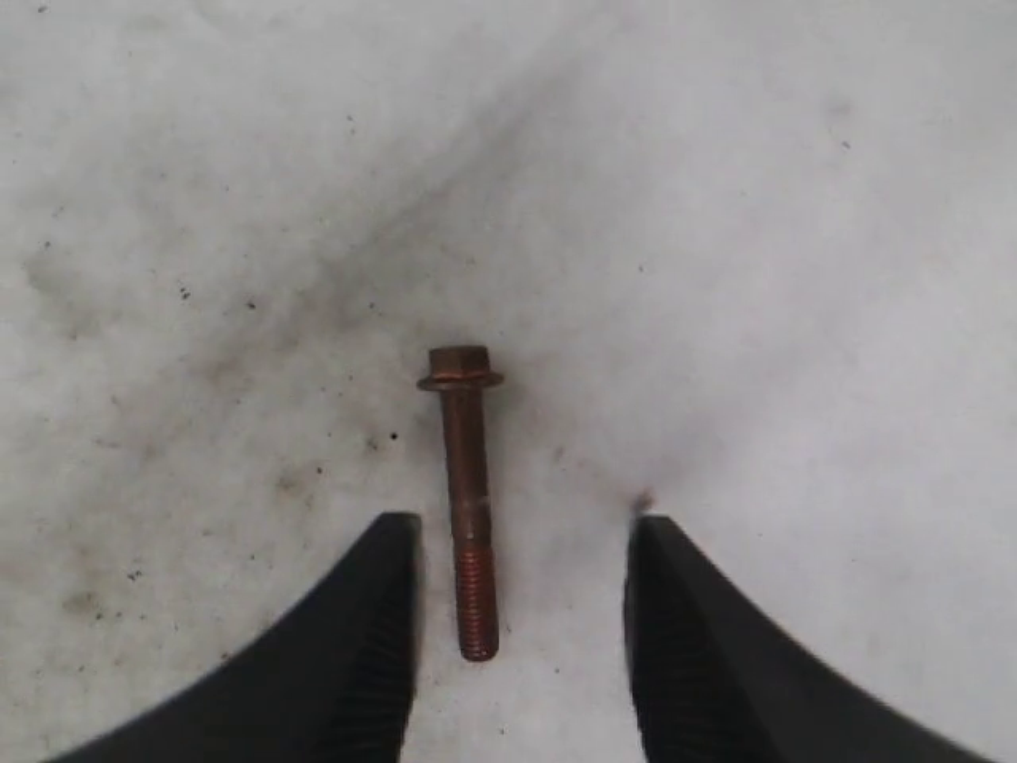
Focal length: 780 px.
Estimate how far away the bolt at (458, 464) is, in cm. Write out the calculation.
Actual size ≈ 6.1 cm
Endpoints: (456, 618), (461, 345)
Size in the image = sqrt((461 - 456)^2 + (618 - 345)^2) = 273 px
Depth = focal length * actual size / size in the image = 780 * 6.1 / 273 = 17.4 cm
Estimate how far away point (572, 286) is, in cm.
18.9
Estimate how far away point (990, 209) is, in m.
0.216
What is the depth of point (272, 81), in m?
0.175
